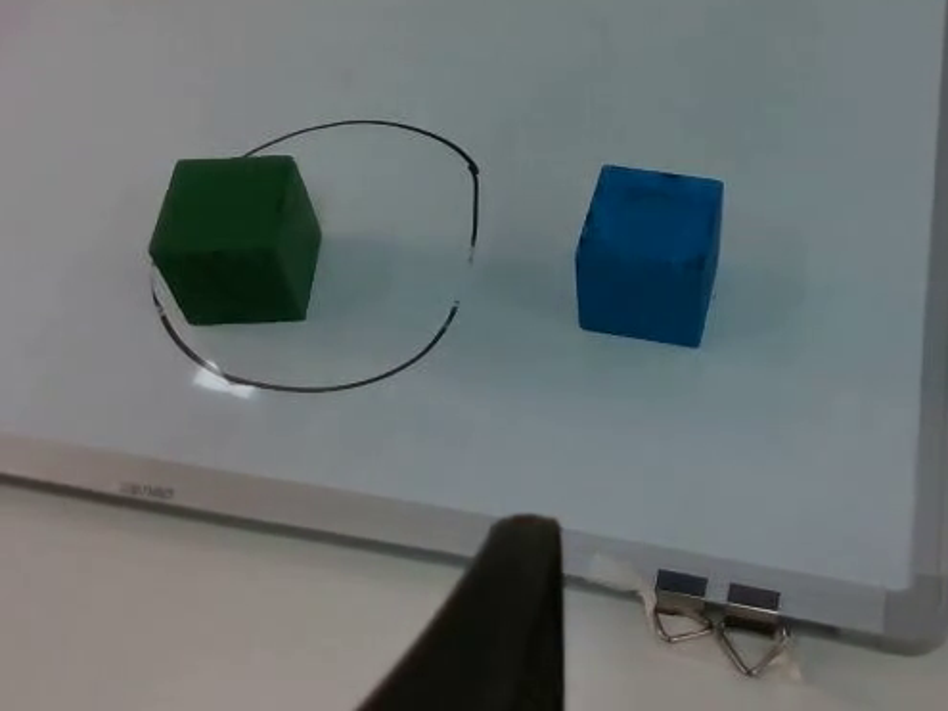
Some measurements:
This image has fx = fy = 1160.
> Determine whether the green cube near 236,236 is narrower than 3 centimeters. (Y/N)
N
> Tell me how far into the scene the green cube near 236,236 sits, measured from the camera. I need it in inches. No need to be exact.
18 inches
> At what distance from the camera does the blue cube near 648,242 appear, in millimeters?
444 millimeters
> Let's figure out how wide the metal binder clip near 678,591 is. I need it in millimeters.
18 millimeters
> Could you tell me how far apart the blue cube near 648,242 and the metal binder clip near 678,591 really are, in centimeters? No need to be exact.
13 centimeters
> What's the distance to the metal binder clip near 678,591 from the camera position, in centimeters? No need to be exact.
40 centimeters
